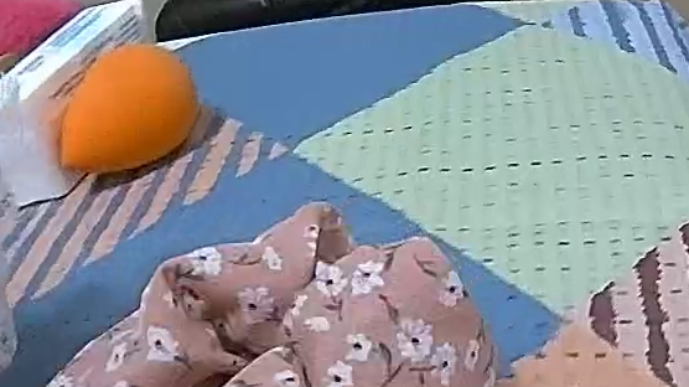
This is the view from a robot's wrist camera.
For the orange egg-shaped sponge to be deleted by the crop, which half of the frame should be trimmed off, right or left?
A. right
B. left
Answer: B. left
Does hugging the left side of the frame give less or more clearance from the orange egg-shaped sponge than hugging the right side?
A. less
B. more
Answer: A. less
